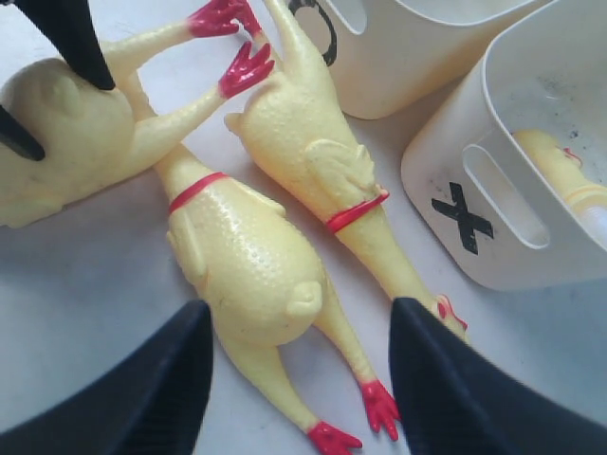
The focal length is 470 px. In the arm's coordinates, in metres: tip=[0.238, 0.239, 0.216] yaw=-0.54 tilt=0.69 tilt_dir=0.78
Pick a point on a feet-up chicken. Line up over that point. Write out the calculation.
Feet-up chicken: at (291, 127)
Going straight down, the gripper lands at: (231, 348)
Gap right in the image ≈ 0.030 m
Gap up in the image ≈ 0.147 m
Image right, in the arm's axes = (cos(yaw), sin(yaw)) = (cos(-0.54), sin(-0.54)) = (0.858, -0.514)
Image up, in the arm's axes = (-sin(yaw), cos(yaw)) = (0.514, 0.858)
Move = gap right * image right + gap up * image up = 0.030 * (0.858, -0.514) + 0.147 * (0.514, 0.858) = (0.101, 0.111) m
Target = tip + move = (0.238, 0.239) + (0.101, 0.111) = (0.339, 0.350) m
Length of the move = sqrt(0.101^2 + 0.111^2) = 0.150 m
Already lined up (within 0.02 m)? 0.150 >= 0.02, so no
